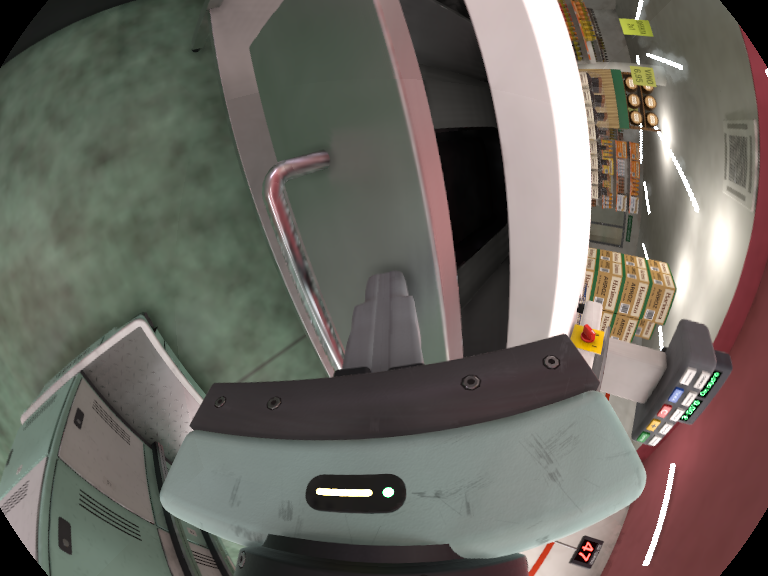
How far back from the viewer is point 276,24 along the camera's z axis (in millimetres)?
103

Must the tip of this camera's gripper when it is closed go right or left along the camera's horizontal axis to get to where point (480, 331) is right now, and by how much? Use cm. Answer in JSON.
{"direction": "right", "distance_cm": 14.1}

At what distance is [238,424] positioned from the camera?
57mm

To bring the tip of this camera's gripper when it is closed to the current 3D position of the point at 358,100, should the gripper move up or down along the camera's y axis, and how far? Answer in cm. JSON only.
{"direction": "up", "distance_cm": 8.9}

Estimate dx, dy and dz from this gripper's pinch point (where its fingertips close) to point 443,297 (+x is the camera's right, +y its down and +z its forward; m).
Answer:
(0.029, 0.005, -0.015)

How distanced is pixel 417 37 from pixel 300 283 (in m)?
0.250

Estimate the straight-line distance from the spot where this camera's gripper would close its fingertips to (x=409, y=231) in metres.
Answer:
0.038

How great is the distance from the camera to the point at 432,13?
0.126 meters

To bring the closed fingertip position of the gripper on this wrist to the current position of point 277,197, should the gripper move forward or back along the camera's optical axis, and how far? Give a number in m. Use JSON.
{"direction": "back", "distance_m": 0.028}

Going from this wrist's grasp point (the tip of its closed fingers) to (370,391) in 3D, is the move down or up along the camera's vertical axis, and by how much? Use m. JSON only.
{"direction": "down", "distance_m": 0.025}

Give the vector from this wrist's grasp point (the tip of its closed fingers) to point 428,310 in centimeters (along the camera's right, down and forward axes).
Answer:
(2.2, 1.3, -0.5)

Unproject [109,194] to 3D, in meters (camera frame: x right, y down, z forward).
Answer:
(-0.788, -0.268, 0.437)

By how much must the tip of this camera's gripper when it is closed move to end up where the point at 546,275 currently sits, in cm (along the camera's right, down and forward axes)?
(11.5, -0.9, 1.5)

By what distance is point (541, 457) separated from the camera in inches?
1.38

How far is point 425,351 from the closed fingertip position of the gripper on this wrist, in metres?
0.052

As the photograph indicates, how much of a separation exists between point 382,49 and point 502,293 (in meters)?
0.433

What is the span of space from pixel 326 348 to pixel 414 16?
10.36 inches

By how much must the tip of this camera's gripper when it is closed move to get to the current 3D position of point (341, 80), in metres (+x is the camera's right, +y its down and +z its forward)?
(-0.024, -0.103, -0.049)

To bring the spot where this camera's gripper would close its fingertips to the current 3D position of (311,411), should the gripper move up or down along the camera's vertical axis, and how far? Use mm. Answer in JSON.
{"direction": "down", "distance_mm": 30}

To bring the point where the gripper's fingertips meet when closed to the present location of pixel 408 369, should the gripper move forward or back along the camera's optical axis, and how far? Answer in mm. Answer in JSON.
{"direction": "back", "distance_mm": 88}
